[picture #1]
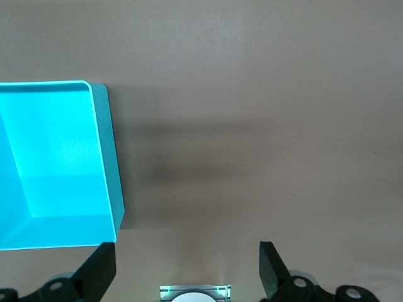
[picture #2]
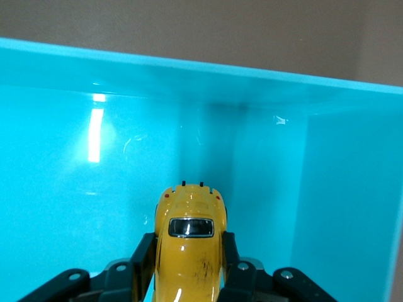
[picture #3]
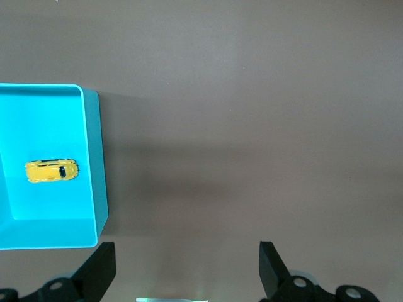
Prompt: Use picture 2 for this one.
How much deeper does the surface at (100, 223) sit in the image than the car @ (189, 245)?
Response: 3.4 inches

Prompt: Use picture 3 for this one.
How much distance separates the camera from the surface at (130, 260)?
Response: 24.8 inches

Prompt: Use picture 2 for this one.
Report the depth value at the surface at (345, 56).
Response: 9.7 inches

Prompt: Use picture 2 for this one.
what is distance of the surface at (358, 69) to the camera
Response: 9.9 inches

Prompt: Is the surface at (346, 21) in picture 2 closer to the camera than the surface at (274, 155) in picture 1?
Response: yes

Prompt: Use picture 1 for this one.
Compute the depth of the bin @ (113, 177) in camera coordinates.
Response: 20.0 inches

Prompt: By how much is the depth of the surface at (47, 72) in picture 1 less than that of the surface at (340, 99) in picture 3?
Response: 3.0 inches

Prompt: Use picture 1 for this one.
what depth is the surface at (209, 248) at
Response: 25.0 inches

